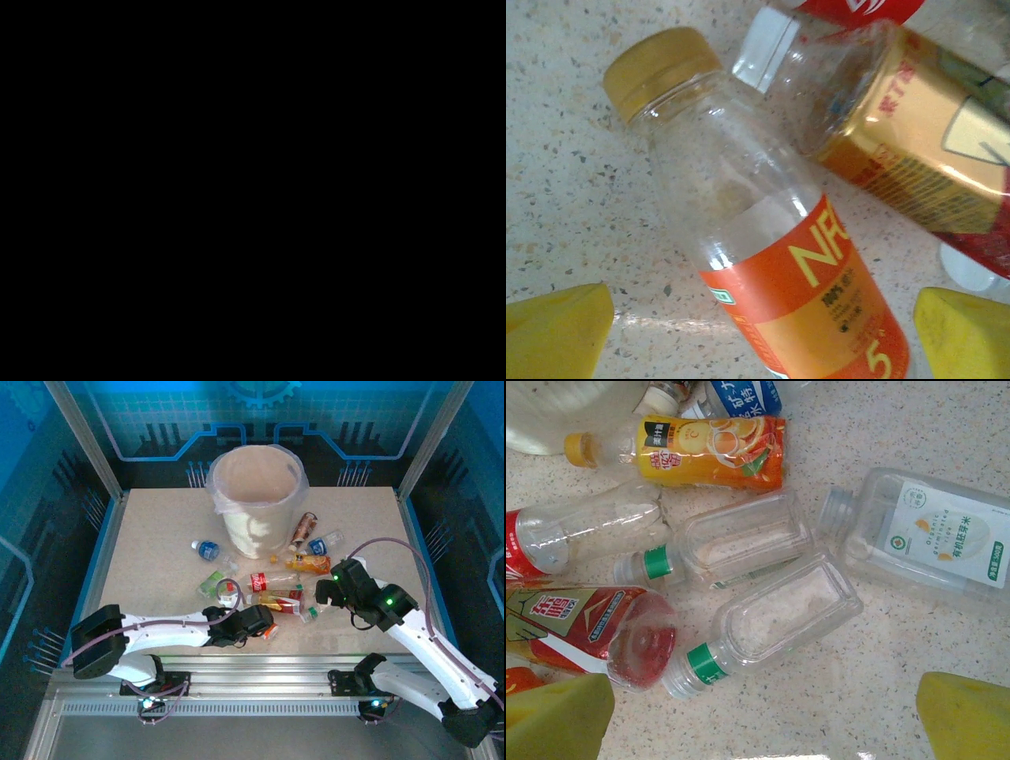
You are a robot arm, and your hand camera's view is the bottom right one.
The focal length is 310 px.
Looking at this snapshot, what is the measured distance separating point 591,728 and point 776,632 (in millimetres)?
144

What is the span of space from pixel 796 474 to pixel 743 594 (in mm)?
142

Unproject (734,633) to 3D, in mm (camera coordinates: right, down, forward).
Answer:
(-17, 43, 220)

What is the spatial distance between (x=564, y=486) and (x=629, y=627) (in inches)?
8.51

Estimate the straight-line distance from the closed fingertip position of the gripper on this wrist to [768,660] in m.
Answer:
0.126

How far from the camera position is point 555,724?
0.069m

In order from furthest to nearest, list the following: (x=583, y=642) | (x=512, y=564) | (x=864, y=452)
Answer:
(x=864, y=452), (x=512, y=564), (x=583, y=642)

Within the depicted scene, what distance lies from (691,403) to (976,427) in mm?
286

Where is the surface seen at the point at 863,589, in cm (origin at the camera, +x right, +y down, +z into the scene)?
(9.3, 1.4, 27.6)

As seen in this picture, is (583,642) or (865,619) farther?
(865,619)

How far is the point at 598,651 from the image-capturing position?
0.605ft

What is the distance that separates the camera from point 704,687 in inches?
9.49

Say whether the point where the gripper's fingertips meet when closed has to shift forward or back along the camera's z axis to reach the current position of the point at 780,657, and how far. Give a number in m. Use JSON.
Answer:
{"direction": "forward", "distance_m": 0.123}

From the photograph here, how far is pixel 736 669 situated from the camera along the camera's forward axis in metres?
0.223

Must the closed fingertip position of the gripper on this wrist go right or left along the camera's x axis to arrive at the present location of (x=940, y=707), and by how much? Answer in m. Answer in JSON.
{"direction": "right", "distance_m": 0.048}

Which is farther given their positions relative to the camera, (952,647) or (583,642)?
(952,647)

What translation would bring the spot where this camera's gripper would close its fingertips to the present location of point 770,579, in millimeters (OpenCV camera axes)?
(7, -30, 131)

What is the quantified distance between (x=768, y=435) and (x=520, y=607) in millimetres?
227

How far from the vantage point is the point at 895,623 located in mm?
268

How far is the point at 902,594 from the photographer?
0.273m

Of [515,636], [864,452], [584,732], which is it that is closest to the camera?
[584,732]

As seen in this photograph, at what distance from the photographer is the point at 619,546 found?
0.868ft

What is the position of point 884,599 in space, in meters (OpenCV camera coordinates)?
(0.110, 0.023, 0.272)

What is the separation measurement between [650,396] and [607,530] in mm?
143

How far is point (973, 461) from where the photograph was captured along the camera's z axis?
29.0 cm

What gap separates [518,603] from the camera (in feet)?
0.744

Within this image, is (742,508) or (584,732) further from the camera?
(742,508)
